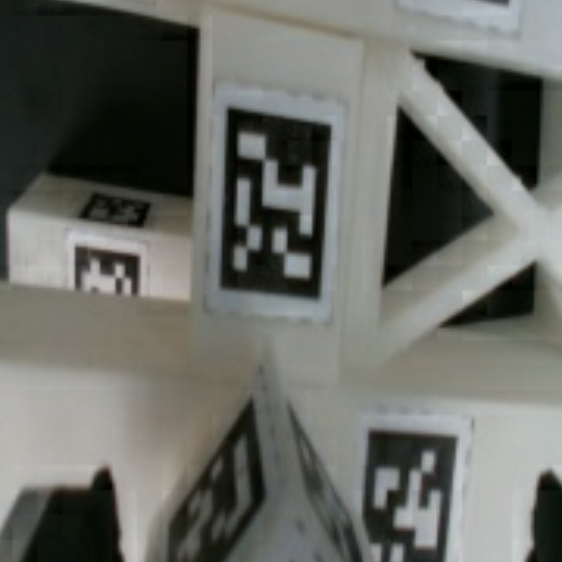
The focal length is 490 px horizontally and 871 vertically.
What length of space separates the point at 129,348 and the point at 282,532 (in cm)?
4.8

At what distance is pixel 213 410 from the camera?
0.325ft

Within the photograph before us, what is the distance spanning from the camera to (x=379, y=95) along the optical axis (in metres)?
0.098

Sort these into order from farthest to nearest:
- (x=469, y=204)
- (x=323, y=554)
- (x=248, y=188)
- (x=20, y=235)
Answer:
(x=469, y=204) > (x=20, y=235) > (x=248, y=188) > (x=323, y=554)

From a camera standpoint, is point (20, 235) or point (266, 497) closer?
point (266, 497)

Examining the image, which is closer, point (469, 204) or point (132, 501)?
point (132, 501)

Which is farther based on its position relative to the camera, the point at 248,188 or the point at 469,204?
the point at 469,204

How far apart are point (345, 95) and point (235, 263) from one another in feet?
0.092

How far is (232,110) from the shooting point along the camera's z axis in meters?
0.092

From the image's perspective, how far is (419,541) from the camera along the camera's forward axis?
0.109m

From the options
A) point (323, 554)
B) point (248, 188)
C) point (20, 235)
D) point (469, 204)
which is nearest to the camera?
point (323, 554)

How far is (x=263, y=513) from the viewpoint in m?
0.070

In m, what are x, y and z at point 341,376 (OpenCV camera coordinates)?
(0.013, 0.011, 0.104)

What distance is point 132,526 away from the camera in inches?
3.95

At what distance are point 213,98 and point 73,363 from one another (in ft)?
0.129

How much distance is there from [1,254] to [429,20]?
16.2 cm

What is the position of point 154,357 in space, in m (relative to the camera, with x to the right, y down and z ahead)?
(-0.026, 0.009, 0.101)

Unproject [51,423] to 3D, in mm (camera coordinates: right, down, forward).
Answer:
(-44, 15, 96)

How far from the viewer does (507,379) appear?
0.112 meters

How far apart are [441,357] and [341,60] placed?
1.86 inches

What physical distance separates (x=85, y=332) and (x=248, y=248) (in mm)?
36

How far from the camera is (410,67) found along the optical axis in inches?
3.95

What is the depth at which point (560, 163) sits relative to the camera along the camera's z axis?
0.188 m
